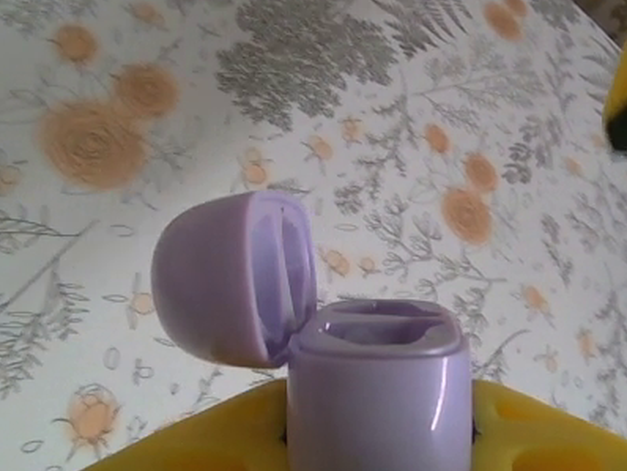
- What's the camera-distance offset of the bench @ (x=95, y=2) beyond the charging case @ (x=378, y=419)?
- 25.8 cm
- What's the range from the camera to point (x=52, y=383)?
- 23.9 cm
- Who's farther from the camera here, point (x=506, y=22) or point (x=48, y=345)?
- point (x=506, y=22)
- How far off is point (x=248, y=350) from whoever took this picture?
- 6.4 cm
